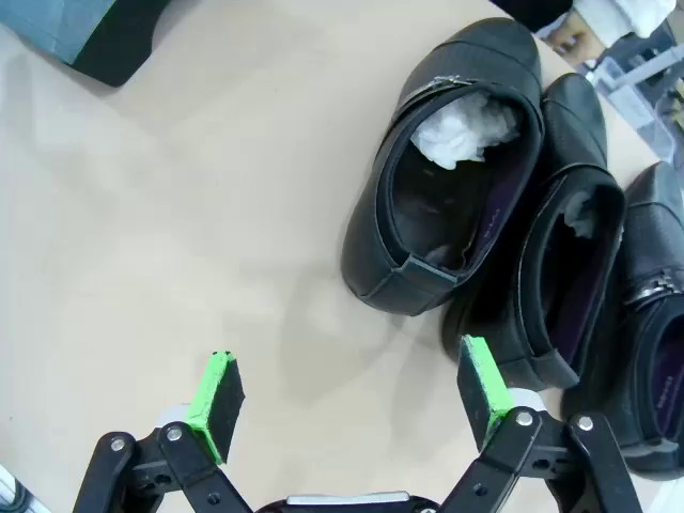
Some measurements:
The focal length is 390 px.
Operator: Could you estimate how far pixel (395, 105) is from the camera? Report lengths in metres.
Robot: 0.266 metres.
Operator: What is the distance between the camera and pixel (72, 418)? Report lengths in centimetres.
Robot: 21.6 centimetres.
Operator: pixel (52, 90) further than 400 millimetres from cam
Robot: Nope.
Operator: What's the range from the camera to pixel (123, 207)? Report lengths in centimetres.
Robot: 23.5 centimetres.
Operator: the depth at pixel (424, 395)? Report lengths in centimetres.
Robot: 25.1 centimetres.
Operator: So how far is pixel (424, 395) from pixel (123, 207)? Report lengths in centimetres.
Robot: 24.3 centimetres.
